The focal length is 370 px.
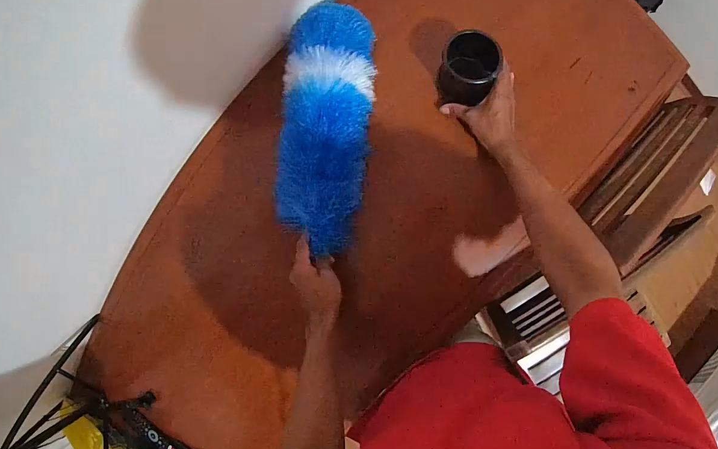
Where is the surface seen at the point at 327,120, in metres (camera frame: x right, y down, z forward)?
(-0.051, -0.159, 0.562)

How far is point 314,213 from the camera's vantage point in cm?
57.8

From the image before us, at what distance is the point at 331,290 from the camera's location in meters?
0.543

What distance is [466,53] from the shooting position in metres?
0.550

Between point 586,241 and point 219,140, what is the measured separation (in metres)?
0.645

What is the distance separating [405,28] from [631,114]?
44.8 cm

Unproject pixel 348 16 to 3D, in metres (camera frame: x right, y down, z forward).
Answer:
(-0.029, -0.340, 0.544)

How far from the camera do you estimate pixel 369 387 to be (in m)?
0.624

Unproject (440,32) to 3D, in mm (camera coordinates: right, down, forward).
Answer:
(131, -338, 578)

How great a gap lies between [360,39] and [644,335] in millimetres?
563

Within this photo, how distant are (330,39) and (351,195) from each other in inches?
10.04

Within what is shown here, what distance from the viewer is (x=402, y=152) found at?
0.611m

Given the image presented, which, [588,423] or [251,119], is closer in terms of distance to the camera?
[588,423]

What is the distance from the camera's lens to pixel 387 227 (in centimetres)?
62.1

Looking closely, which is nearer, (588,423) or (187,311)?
(588,423)

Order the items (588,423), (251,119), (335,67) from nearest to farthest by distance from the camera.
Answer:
1. (588,423)
2. (335,67)
3. (251,119)

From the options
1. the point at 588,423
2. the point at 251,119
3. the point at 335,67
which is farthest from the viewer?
the point at 251,119

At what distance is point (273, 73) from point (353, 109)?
210 millimetres

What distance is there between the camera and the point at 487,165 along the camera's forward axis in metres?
0.585

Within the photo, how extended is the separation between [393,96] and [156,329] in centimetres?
69.4

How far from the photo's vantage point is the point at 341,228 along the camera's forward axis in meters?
0.601

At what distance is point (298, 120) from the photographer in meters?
0.574

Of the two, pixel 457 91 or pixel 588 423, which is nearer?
pixel 588 423
